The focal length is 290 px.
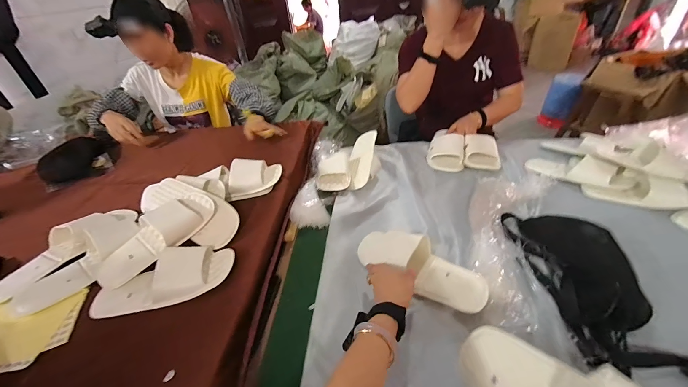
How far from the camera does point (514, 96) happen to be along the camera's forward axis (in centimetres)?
109.0

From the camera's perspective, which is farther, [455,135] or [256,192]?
[455,135]

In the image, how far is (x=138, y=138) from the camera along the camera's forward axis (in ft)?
3.20

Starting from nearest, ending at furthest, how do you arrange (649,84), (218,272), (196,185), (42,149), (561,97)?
1. (218,272)
2. (196,185)
3. (42,149)
4. (649,84)
5. (561,97)

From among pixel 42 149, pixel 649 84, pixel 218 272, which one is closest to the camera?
pixel 218 272

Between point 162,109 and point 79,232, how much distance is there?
774mm

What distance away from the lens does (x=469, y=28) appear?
3.358 ft

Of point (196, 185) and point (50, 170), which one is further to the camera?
point (50, 170)

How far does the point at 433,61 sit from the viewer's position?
38.03 inches

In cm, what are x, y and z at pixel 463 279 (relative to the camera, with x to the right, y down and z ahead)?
(23.3, 16.7, 56.7)

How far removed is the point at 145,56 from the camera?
1.01 meters

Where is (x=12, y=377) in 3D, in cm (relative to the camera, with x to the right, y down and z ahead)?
(-46.0, 25.5, 40.5)

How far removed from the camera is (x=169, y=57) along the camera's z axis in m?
1.06

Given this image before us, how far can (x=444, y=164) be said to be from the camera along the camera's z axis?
3.008 ft

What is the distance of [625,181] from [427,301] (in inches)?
26.02

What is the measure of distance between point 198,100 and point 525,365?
130.2 centimetres

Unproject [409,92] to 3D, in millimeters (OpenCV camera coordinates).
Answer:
(233, -360, 1037)

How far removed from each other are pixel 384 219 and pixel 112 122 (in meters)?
0.91

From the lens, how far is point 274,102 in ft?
7.71

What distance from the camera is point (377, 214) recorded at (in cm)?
76.6

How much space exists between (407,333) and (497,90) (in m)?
0.99

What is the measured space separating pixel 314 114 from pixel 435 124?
1.11 meters

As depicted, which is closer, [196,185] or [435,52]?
[196,185]
